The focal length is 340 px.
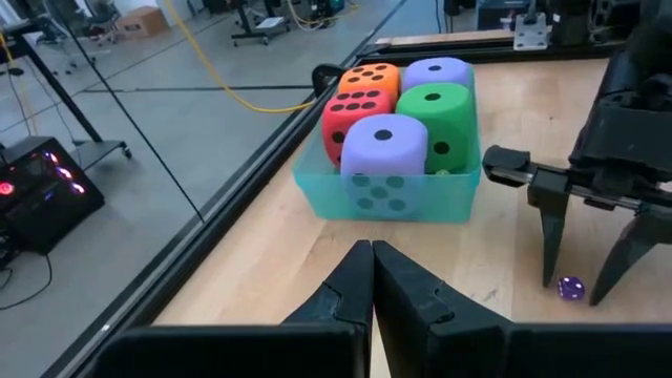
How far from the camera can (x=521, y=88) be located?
50.7 centimetres

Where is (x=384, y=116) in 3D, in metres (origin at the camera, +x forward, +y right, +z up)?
(0.345, 0.047, 0.078)

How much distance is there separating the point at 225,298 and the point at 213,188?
171.5 cm

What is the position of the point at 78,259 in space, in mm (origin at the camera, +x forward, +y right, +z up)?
(1702, -1319, -341)

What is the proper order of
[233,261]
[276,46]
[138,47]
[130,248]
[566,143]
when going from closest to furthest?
[233,261], [566,143], [130,248], [276,46], [138,47]

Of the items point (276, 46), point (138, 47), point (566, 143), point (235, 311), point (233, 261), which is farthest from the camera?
point (138, 47)

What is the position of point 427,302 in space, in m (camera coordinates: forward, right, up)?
(0.066, 0.017, -0.021)

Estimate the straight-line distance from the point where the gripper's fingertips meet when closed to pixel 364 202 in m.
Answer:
0.227

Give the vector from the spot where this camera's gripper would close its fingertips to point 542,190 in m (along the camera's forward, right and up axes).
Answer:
(0.150, 0.146, 0.021)

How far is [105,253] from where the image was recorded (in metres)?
1.694

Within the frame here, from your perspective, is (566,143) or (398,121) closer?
(398,121)

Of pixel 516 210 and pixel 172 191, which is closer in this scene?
pixel 516 210

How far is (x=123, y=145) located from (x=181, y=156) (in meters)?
0.547

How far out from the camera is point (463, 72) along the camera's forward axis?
0.400 meters

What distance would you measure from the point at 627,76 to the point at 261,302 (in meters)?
0.341

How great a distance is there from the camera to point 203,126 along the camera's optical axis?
260.0 cm

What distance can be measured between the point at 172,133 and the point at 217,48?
85.47 inches

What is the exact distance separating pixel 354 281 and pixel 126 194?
94.75 inches

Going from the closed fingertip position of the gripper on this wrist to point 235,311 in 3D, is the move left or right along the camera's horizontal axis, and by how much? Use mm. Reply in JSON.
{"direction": "left", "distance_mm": 102}

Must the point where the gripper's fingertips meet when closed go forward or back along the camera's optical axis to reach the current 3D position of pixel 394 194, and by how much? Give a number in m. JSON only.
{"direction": "forward", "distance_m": 0.210}

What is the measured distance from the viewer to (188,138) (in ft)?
8.156

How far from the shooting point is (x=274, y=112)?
249.3cm

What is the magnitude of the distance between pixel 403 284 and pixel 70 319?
72.01 inches

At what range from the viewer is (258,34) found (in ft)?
13.455

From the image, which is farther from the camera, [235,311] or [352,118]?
[352,118]

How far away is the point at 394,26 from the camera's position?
3.522 m

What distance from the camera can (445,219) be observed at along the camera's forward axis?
337 millimetres
